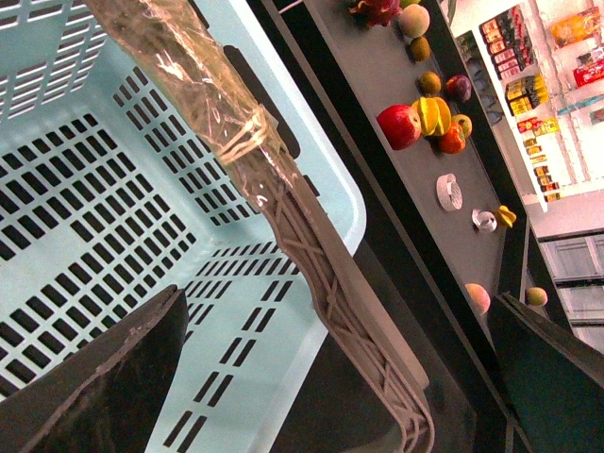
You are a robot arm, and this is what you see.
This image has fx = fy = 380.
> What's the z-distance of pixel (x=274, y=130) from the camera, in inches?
4.2
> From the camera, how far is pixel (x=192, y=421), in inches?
9.5
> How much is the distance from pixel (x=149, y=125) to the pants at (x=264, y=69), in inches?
no pants in this image
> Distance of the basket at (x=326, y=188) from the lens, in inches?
13.9
